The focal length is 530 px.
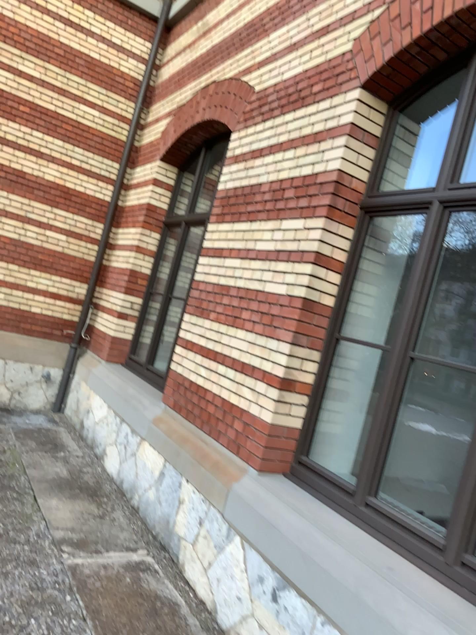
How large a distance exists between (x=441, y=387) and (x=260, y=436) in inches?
91.5

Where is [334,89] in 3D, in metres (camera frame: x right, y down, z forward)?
(0.62, -1.40, 3.34)

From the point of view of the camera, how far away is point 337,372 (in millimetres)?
3348

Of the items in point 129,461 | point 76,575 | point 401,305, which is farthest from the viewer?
point 129,461

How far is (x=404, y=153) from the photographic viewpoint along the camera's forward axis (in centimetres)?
342

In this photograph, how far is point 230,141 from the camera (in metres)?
4.46

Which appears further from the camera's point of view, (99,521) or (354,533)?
(99,521)

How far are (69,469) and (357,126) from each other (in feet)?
11.8

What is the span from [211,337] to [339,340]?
1028 mm

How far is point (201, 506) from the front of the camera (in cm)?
337

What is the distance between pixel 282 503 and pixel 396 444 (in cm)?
248

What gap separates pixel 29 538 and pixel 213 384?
1.51 meters

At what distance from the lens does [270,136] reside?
3879 mm

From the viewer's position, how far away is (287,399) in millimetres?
3127

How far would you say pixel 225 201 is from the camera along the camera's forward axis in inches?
166

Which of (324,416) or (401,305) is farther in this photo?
(324,416)

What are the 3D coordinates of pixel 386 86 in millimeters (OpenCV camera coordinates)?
(885, -1323, 3125)

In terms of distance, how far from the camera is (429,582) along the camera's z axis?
7.05 ft

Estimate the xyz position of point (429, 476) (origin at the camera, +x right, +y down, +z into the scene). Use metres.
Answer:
(1.74, 1.50, 4.79)

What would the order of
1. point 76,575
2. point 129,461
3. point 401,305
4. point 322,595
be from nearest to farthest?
point 322,595, point 401,305, point 76,575, point 129,461

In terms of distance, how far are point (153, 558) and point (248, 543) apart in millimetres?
929

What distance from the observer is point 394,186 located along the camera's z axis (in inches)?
134
